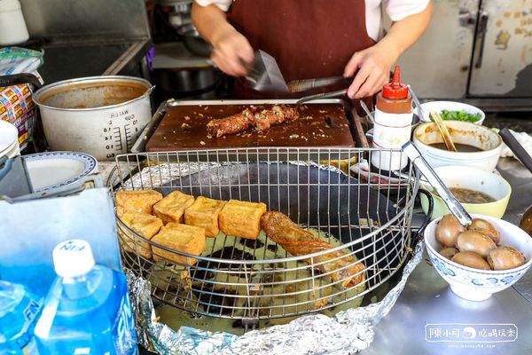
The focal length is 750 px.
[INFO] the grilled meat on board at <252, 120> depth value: 62 in
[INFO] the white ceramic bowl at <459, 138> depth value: 59 in
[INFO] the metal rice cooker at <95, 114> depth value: 58 in
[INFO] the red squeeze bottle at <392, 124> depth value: 55 in
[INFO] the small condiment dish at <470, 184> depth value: 54 in
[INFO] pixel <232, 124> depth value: 62 in
